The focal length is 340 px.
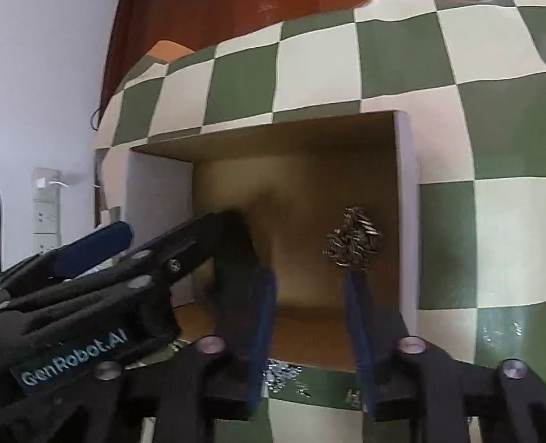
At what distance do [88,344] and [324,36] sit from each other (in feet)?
0.95

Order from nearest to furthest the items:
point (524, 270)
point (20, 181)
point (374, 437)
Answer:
point (524, 270)
point (374, 437)
point (20, 181)

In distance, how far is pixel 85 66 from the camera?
0.92m

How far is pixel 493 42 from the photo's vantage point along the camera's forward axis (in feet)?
0.65

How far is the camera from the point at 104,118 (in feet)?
1.36

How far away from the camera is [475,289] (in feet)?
0.60

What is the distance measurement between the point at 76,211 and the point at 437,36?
102.0cm

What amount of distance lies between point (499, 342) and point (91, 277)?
22.5 cm

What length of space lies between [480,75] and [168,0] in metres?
1.13

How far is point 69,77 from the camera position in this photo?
87.0 cm

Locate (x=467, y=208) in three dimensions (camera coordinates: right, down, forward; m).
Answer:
(0.118, -0.006, 0.185)

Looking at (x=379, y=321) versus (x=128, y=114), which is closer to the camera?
(x=379, y=321)

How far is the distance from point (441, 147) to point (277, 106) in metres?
0.14

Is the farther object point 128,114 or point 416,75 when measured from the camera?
point 128,114

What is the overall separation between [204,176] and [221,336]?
197mm

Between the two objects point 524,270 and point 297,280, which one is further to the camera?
point 297,280

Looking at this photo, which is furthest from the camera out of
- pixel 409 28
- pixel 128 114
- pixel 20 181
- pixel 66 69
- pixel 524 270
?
pixel 66 69

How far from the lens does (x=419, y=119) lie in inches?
8.40

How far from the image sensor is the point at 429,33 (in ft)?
0.74

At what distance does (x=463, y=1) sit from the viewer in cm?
21.4

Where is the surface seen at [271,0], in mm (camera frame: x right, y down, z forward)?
(-18, -592, 786)

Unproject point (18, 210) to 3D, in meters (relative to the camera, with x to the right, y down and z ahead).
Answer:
(-0.696, -0.013, 0.742)

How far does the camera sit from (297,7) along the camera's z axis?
29.57 inches
